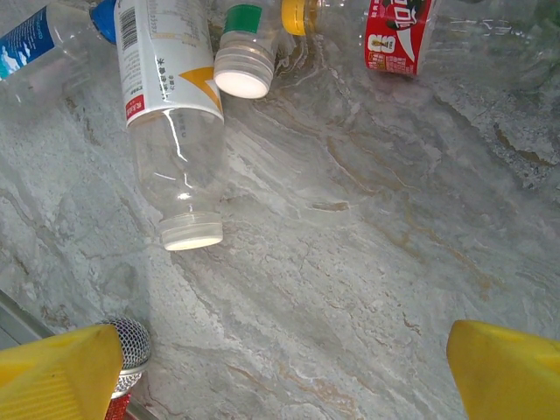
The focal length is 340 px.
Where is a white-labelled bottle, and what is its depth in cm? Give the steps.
Pixel: (166, 96)
Opposite edges: (128, 128), (223, 114)
Apparent size = sqrt((223 - 128)^2 + (128 - 114)^2) = 96 px
True size: about 6.3 cm
Distance from the camera = focal length * true size / apparent size = 340 * 6.3 / 96 = 22.3 cm
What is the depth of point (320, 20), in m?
0.226
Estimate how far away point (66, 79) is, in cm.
31.9
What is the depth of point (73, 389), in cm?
7.5
